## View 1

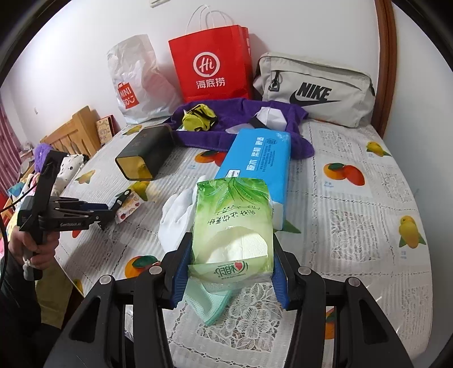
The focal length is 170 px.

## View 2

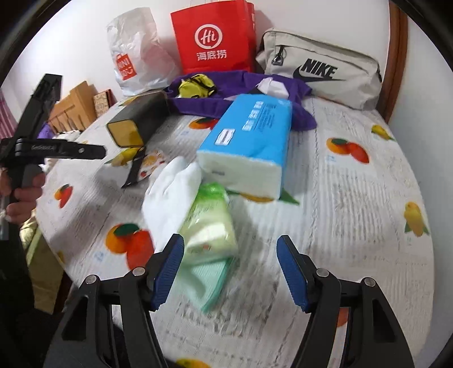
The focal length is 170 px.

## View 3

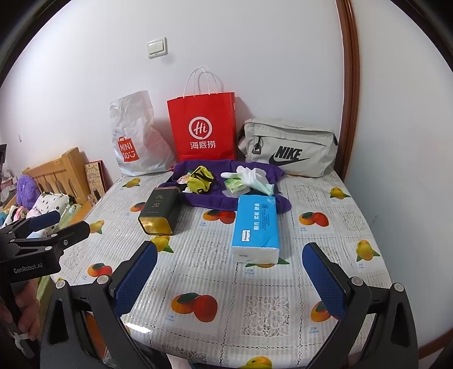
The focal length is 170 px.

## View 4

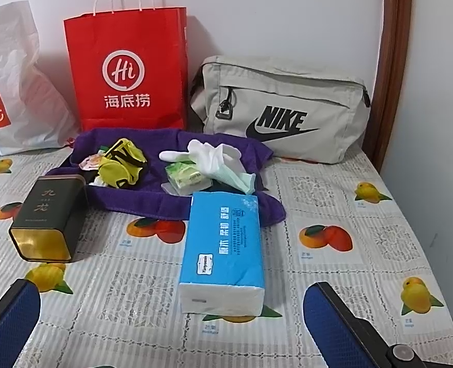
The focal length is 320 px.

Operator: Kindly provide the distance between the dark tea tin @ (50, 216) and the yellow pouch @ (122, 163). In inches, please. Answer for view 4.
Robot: around 7.1 in
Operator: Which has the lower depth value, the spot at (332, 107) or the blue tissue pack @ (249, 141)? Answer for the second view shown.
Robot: the blue tissue pack @ (249, 141)
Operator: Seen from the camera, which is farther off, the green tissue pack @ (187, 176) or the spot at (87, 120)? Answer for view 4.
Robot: the spot at (87, 120)
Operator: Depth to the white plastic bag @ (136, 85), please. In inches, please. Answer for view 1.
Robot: around 16.5 in
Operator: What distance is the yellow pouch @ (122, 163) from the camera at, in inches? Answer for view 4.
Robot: around 20.0 in
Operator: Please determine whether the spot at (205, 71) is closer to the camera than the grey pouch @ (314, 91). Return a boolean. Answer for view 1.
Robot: false
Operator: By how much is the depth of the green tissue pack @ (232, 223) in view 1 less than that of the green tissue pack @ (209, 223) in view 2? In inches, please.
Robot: 1.6 in
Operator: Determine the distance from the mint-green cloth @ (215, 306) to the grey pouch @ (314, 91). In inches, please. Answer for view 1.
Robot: around 19.6 in
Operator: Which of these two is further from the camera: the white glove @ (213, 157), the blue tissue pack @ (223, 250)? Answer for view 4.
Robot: the white glove
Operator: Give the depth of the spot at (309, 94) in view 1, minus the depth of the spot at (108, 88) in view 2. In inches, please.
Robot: -11.6 in
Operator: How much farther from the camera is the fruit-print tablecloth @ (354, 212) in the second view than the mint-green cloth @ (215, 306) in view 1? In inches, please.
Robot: 0.9 in
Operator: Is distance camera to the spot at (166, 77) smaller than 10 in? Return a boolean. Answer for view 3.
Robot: false
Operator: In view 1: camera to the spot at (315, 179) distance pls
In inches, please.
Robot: around 10.3 in
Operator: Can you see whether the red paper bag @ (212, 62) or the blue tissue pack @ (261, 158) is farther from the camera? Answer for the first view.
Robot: the red paper bag
